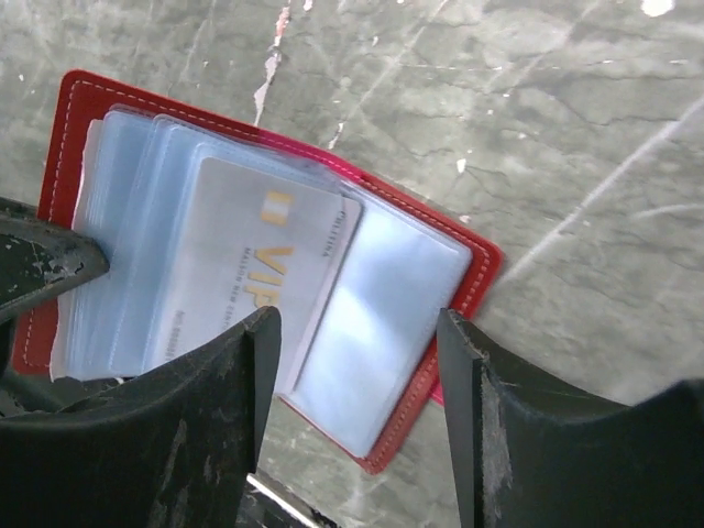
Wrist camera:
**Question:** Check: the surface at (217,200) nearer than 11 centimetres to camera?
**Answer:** No.

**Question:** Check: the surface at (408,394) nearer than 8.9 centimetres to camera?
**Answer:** No.

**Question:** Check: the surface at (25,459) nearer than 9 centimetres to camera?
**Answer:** Yes.

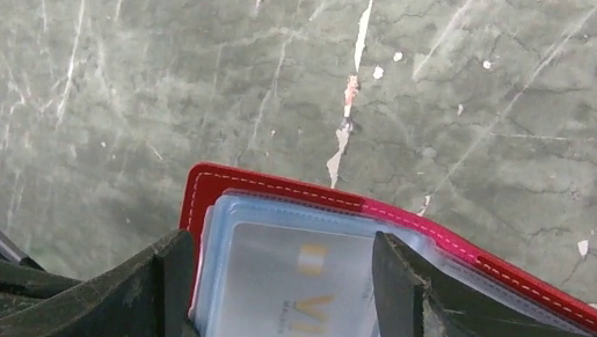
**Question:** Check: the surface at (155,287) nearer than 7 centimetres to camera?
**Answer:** No.

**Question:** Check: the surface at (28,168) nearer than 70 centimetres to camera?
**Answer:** Yes.

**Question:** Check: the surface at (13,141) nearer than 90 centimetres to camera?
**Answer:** Yes.

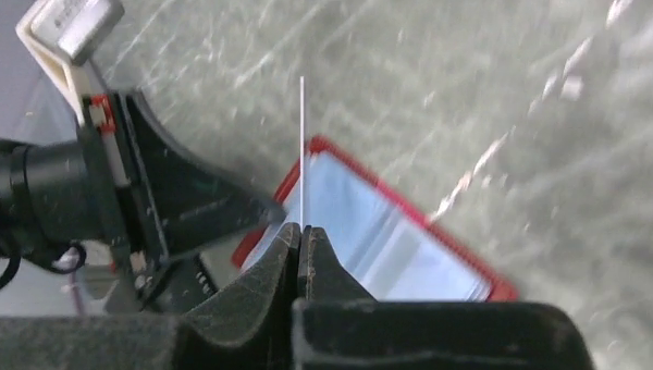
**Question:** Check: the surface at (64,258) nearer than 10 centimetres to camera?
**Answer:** No.

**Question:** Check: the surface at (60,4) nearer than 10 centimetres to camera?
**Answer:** No.

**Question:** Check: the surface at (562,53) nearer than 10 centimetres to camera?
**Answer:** No.

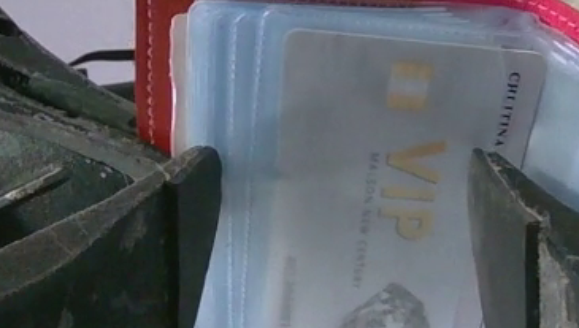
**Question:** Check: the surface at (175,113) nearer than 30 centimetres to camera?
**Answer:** Yes.

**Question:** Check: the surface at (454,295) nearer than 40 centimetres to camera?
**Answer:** Yes.

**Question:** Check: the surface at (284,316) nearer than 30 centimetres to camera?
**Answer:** Yes.

